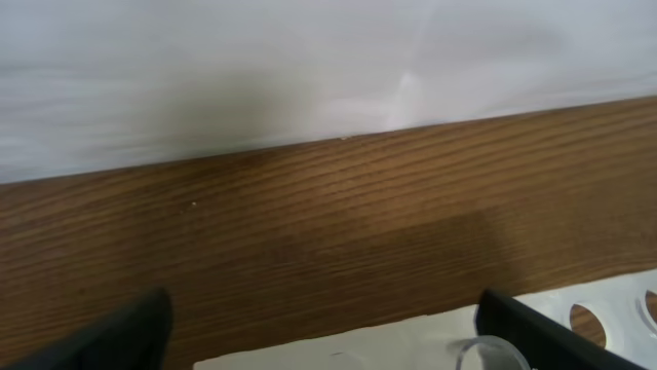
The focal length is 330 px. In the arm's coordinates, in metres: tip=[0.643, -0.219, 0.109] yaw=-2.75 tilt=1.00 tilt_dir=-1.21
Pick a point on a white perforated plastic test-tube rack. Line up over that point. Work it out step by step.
White perforated plastic test-tube rack: at (395, 345)
Spot straight below the gripper: (312, 344)
Error right in the image ≈ 0.048 m
Error up in the image ≈ 0.001 m
Image right, in the arm's axes = (cos(yaw), sin(yaw)) = (cos(-2.75), sin(-2.75)) = (-0.924, -0.382)
Image up, in the arm's axes = (-sin(yaw), cos(yaw)) = (0.382, -0.924)
Move = error right × image right + error up × image up = 0.048 × (-0.924, -0.382) + 0.001 × (0.382, -0.924) = (-0.044, -0.019) m
New position = tip + move = (0.643, -0.219) + (-0.044, -0.019) = (0.599, -0.238) m
Length of the move = √((-0.044)² + (-0.019)²) = 0.048 m
Lined up already (within 0.02 m)? 0.048 ≥ 0.02, so no
